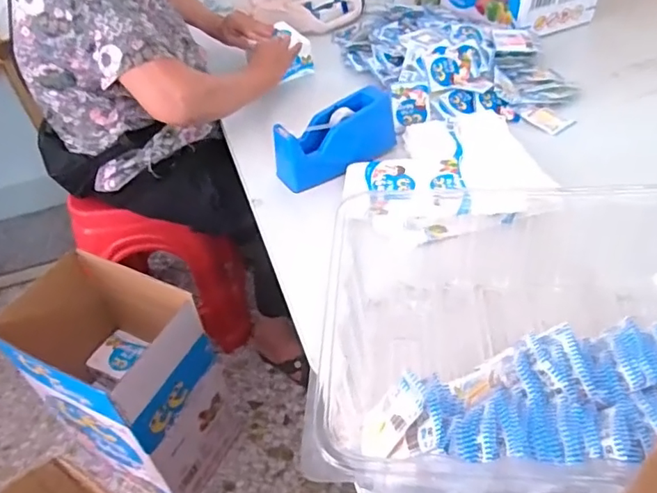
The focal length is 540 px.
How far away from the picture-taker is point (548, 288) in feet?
2.303

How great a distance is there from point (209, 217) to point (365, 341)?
577 millimetres

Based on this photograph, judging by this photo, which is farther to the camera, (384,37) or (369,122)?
(384,37)

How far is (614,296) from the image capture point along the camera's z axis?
673 millimetres

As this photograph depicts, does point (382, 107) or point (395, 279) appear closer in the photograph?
point (395, 279)

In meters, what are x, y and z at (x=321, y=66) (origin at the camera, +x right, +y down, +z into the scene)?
(-0.017, -0.417, 1.256)

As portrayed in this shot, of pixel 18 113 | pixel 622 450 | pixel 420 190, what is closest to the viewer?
pixel 622 450

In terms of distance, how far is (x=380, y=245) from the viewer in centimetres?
71.6

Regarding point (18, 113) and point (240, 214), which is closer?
point (240, 214)

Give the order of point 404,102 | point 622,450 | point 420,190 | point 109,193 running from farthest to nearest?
point 109,193
point 404,102
point 420,190
point 622,450

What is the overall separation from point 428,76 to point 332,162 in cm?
27.1

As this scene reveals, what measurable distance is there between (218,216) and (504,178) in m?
0.589

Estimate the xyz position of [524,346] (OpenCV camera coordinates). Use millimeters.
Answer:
(194, 99, 537)

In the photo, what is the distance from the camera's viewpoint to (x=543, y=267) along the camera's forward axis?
70.2cm

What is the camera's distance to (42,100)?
100.5 cm

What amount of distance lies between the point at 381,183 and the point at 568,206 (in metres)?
0.275

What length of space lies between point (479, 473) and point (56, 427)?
1.226 meters

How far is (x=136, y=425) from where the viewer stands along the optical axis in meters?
0.934

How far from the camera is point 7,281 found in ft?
5.538

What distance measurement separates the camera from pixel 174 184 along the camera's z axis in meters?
1.056

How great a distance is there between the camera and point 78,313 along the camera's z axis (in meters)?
1.170

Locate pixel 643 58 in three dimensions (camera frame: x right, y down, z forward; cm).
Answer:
(71.7, -42.7, 123.4)

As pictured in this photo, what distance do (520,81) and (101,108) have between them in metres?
0.798
